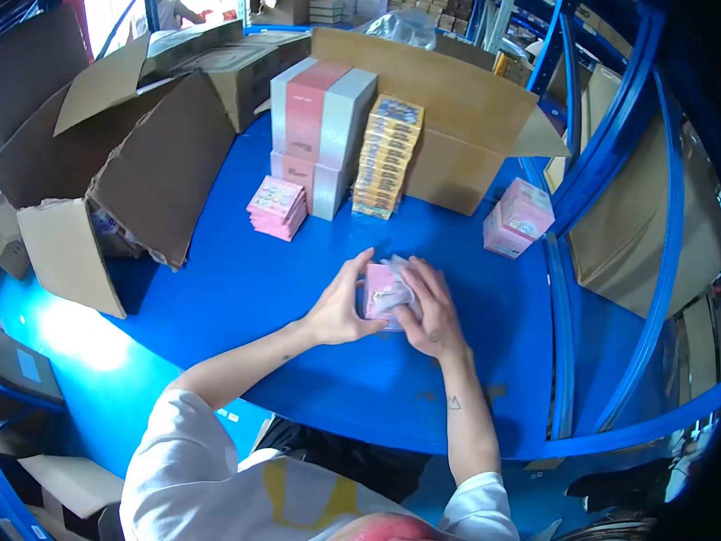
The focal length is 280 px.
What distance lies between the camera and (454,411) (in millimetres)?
351

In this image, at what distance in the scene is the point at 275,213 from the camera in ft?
1.478

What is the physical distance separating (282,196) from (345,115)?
7.27 inches

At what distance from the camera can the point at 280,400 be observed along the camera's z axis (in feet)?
1.186

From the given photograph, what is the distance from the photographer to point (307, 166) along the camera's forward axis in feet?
1.444

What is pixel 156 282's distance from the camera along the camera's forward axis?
40.8 cm

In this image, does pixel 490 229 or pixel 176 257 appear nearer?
pixel 176 257

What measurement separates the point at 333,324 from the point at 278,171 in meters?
0.290

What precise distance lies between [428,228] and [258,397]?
18.61 inches

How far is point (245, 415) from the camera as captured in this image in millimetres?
1166

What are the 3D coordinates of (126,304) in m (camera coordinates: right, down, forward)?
(-0.404, 0.069, 0.354)

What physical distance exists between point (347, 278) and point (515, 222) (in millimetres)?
366

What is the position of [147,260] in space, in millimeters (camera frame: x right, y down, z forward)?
(-384, -12, 394)

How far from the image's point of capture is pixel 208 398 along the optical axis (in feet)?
1.019

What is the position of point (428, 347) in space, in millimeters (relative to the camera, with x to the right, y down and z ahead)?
(96, 107, 368)

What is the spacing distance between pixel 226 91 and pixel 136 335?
0.608 metres

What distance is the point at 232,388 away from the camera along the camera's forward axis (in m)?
0.334

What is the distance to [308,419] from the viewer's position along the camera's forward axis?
1.192ft

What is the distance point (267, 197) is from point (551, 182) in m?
0.914
